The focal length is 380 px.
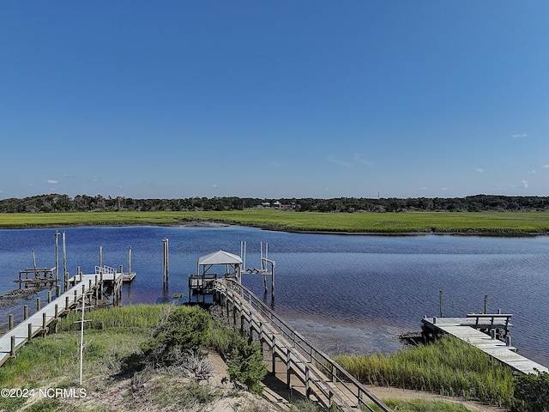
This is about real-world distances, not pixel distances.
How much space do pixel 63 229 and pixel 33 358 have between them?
69.8 meters

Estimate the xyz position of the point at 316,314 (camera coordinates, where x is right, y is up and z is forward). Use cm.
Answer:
(258, -659, 2278)

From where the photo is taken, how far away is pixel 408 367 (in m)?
13.5

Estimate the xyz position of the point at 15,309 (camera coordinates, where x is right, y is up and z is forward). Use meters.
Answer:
(-15.80, -6.30, 22.86)

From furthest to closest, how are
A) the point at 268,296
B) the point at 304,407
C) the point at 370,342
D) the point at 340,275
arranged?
the point at 340,275
the point at 268,296
the point at 370,342
the point at 304,407

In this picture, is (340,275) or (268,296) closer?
(268,296)

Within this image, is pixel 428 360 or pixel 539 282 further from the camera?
pixel 539 282

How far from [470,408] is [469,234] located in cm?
6718

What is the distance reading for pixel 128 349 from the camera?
14.4 meters

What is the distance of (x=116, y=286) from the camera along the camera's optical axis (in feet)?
91.1

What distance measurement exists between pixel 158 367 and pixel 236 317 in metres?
10.5

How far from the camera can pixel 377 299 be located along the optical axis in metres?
26.3

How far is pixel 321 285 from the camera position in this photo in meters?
30.4

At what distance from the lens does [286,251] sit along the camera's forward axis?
49031 millimetres

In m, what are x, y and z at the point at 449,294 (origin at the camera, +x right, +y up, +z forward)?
(12.93, -6.55, 27.67)

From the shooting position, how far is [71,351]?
47.5ft

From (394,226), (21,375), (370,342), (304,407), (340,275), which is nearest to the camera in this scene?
(304,407)

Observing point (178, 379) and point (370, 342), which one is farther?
point (370, 342)

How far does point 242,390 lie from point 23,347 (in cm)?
984

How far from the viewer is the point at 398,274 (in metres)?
35.1

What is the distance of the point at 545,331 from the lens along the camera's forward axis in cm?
1956

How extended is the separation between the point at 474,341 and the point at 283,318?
10.2 meters

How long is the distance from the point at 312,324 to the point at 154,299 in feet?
38.7
